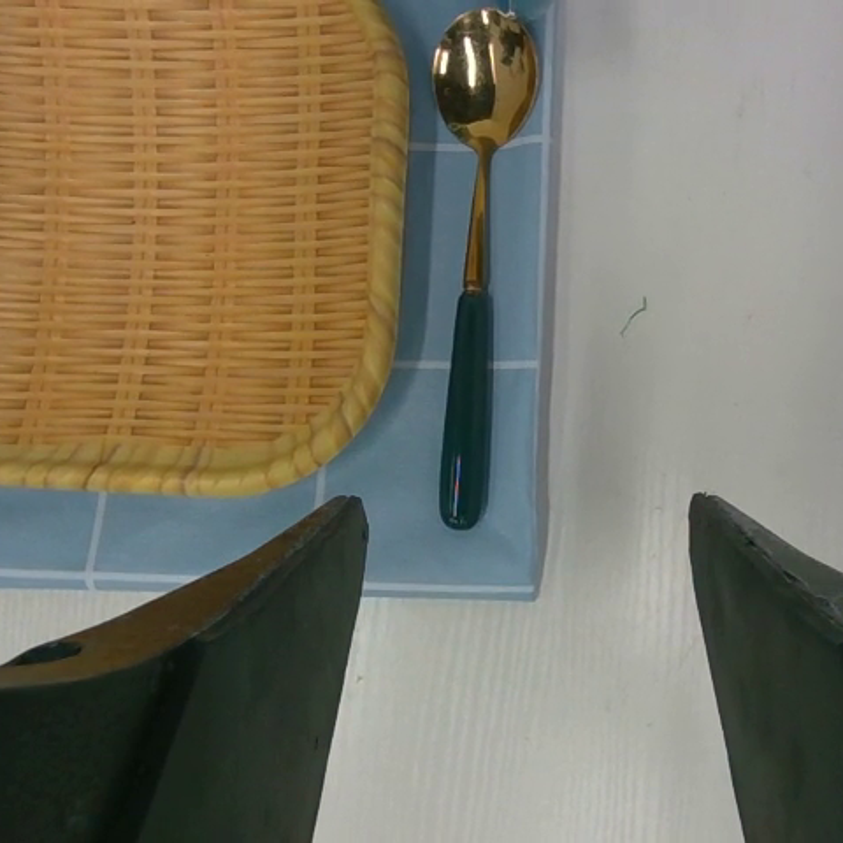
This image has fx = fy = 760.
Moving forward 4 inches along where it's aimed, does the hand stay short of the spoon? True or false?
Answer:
true
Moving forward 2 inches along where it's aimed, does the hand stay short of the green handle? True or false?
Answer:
true
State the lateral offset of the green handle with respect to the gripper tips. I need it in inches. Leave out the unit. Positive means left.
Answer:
0.9
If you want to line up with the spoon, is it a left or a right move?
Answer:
left
